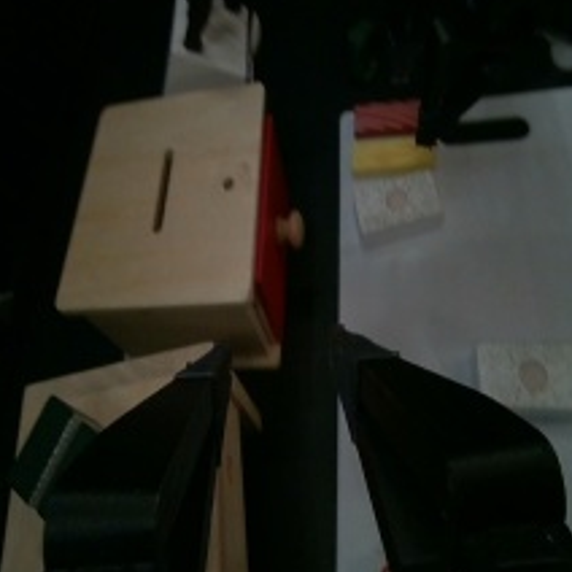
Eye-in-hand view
depth of the wooden box at (165, 203)
Give it in inches. Answer: 12.1 inches.
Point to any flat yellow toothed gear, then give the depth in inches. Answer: I don't see the flat yellow toothed gear anywhere in the frame.
Which is nearer to us in this shot, the point at (63, 354) or the point at (276, 230)? Answer: The point at (276, 230).
